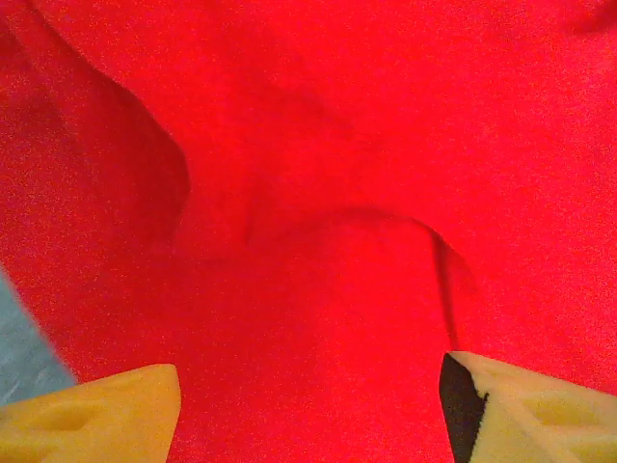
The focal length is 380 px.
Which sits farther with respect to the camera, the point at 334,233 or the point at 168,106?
the point at 334,233

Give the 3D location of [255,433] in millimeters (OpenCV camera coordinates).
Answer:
(-18, 75, 141)

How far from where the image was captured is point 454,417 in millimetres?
87

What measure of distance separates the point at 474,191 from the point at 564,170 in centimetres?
4.3

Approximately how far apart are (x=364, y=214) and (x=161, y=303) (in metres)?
0.075

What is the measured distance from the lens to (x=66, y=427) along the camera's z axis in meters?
0.074

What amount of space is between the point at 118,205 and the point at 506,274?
0.151 meters

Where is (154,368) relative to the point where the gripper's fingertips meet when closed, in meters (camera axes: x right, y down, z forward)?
(-0.035, -0.004, -0.009)

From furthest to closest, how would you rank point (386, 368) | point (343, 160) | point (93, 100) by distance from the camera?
point (386, 368) > point (343, 160) > point (93, 100)

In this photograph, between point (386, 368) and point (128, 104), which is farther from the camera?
point (386, 368)

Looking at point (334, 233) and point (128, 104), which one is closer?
point (128, 104)

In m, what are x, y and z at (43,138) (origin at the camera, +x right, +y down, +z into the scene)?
(-0.073, -0.026, 0.105)

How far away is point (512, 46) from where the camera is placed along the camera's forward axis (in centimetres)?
13.7

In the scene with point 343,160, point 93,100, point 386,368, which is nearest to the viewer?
point 93,100

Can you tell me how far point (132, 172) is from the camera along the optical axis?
11.3 cm

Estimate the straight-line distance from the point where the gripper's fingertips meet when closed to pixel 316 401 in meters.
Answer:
0.060

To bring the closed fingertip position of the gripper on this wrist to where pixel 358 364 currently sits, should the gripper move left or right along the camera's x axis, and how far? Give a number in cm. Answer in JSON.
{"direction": "right", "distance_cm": 2.0}

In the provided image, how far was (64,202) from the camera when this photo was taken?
4.30 inches

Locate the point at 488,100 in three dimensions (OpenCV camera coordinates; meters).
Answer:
(0.068, -0.049, 0.140)

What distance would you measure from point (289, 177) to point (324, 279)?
0.039m

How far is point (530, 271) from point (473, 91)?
0.081m

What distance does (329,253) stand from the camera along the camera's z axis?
5.36 inches

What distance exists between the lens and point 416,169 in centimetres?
13.6

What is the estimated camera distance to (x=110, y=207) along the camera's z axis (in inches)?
4.45

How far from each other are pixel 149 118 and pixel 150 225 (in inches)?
1.26

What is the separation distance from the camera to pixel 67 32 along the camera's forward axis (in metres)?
0.101

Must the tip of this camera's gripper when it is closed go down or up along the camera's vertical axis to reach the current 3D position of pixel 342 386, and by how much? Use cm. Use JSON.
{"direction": "down", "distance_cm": 2.5}
